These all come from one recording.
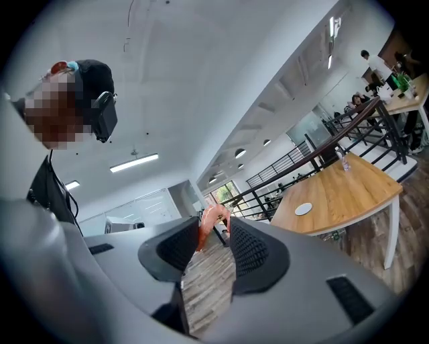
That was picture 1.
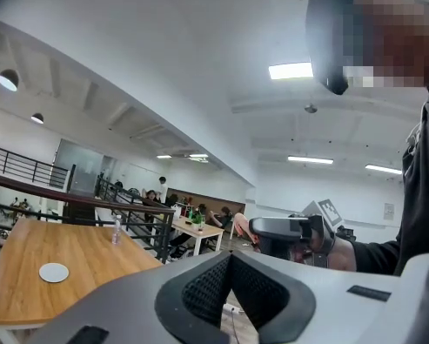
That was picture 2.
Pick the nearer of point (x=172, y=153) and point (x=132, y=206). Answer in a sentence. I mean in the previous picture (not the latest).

Of point (x=172, y=153) and point (x=132, y=206), nearest the camera position is point (x=132, y=206).

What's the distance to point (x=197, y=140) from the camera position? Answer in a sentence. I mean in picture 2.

The z-distance from the camera to point (x=197, y=140) is 1.88 m.

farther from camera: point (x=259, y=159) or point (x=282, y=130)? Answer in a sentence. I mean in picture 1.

Between point (x=259, y=159) and point (x=282, y=130), the more distant from the lens is point (x=259, y=159).

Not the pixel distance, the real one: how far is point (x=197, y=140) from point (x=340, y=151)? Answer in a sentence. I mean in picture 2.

Measured in 3D, the distance from point (x=197, y=140) to point (x=340, y=151) is 3.15 m.

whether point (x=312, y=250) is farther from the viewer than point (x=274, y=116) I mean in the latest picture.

no

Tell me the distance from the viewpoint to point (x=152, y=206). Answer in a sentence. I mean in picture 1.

Looking through the camera, point (x=152, y=206) is about 2.31 m away.

